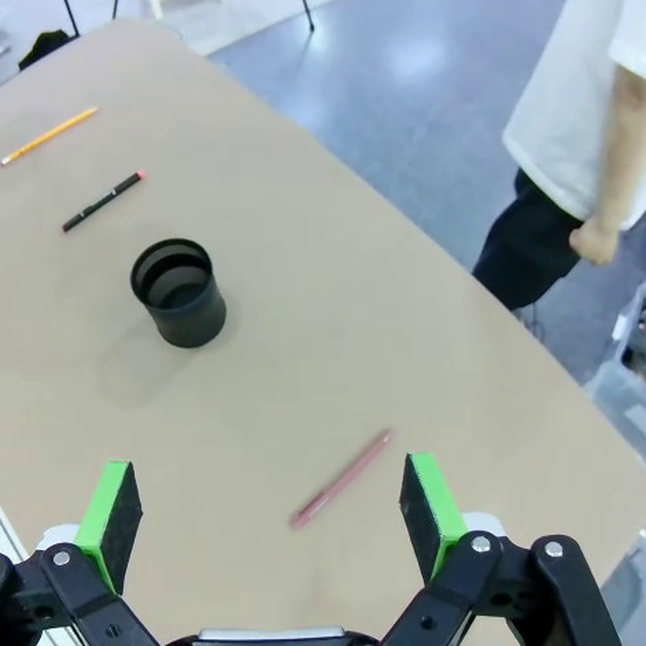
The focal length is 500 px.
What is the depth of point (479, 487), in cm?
46.8
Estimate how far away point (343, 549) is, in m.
0.46
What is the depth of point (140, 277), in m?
0.50
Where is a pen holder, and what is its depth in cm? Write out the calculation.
Pixel: (172, 274)
Edges: (153, 246), (212, 337)
Span in the image = √((212 - 153)² + (337 - 246)²) = 108 px
Actual span ≈ 11.8 cm
Depth = focal length × actual span / span in the image = 500 × 11.8 / 108 = 54.6 cm
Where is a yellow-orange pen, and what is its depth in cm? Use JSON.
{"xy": [65, 125], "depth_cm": 71.2}
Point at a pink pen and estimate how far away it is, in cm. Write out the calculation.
Pixel: (303, 516)
Edges: (293, 526), (392, 433)
Span in the image = √((392 - 293)² + (526 - 433)²) = 136 px
Actual span ≈ 13.8 cm
Depth = focal length × actual span / span in the image = 500 × 13.8 / 136 = 50.7 cm
